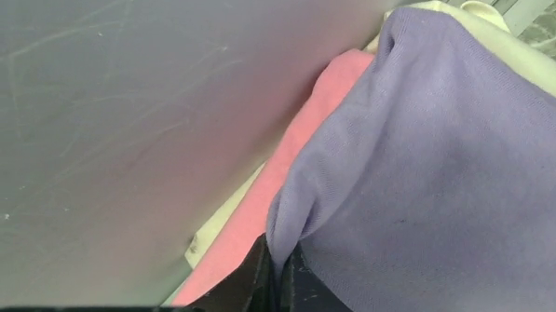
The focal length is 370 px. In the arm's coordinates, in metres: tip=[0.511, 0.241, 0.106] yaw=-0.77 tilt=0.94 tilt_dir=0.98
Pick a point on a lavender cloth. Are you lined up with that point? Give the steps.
Lavender cloth: at (438, 201)
Spot straight below the gripper: (295, 243)
Error right in the image ≈ 0.063 m
Error up in the image ≈ 0.020 m
Image right, in the arm's axes = (cos(yaw), sin(yaw)) = (cos(-0.77), sin(-0.77)) = (0.718, -0.696)
Image up, in the arm's axes = (-sin(yaw), cos(yaw)) = (0.696, 0.718)
Move = error right × image right + error up × image up = 0.063 × (0.718, -0.696) + 0.020 × (0.696, 0.718) = (0.059, -0.029) m
Goal = tip + move = (0.511, 0.241) + (0.059, -0.029) = (0.570, 0.212) m
Distance to move = √(0.059² + (-0.029)²) = 0.066 m
Lined up (within 0.02 m)? 0.066 ≥ 0.02, so no
